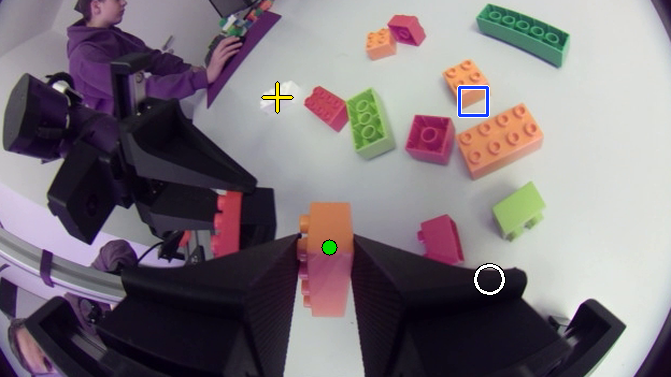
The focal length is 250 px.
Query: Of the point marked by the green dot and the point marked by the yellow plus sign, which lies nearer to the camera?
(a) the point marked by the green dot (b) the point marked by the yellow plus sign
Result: (a)
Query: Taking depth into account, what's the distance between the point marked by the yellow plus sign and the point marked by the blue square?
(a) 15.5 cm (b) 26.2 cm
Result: (b)
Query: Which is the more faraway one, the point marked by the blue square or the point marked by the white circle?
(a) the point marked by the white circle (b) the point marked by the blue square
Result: (b)
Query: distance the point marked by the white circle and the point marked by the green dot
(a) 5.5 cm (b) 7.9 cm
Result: (b)
